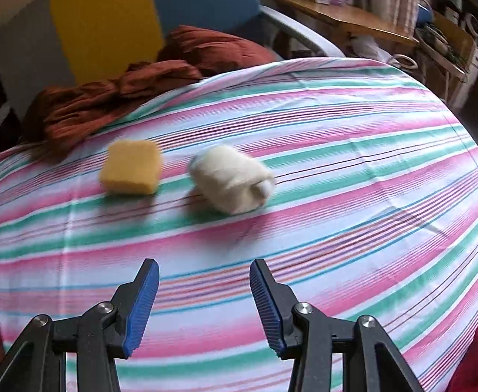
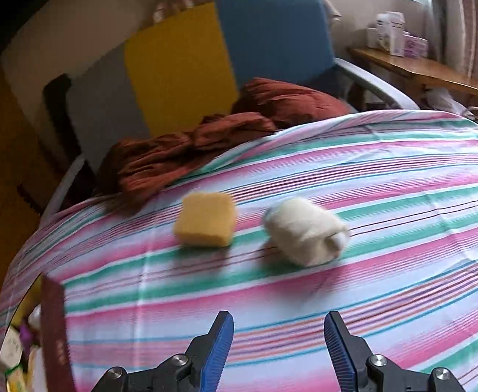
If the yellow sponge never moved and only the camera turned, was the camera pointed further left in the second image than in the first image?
Yes.
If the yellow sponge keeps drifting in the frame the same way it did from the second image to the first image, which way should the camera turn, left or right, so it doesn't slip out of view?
Left.
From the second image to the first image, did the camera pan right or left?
Right.
